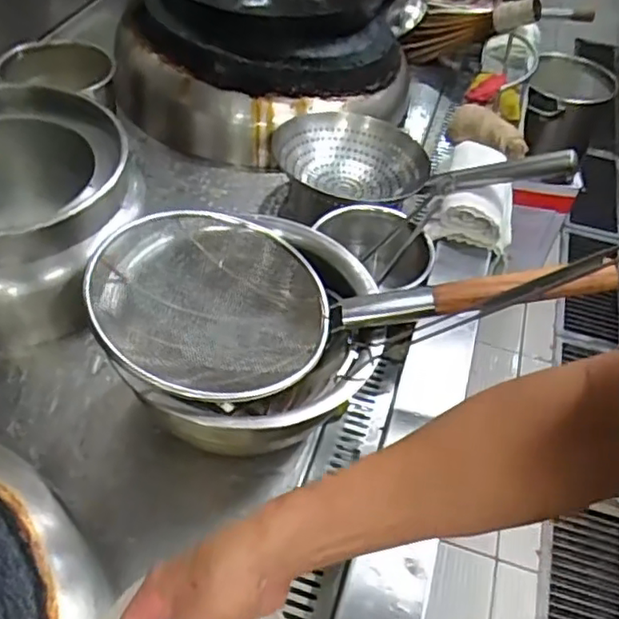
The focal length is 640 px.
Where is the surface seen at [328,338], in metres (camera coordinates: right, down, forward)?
(0.020, 0.030, 0.663)

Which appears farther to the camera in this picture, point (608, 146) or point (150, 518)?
point (608, 146)

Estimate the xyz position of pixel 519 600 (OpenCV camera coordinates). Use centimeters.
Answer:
(42.5, 58.8, 128.5)

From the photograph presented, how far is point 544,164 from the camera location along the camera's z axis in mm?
845

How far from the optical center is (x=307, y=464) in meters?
0.718

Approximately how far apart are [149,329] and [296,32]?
0.573m

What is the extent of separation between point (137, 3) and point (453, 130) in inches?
21.75

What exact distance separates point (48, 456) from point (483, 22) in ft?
3.813

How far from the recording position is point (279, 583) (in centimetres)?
41.9

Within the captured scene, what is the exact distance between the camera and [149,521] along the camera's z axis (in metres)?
0.663

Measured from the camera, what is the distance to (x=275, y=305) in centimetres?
72.4

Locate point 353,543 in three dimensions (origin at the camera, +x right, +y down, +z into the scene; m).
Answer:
(0.028, 0.150, 0.408)

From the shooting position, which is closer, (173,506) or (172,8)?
(173,506)

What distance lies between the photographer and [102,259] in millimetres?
653

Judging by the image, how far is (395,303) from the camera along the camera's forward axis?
0.668 metres

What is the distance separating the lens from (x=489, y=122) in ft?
3.384

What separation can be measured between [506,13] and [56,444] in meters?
1.153

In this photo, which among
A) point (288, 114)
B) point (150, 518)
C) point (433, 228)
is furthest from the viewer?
point (288, 114)

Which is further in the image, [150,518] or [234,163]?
[234,163]

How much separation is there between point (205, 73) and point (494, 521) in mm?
822

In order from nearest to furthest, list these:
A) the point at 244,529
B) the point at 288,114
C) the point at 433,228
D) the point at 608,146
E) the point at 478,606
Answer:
the point at 244,529
the point at 433,228
the point at 288,114
the point at 478,606
the point at 608,146

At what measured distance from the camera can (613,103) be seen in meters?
1.636

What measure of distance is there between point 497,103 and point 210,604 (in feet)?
3.019
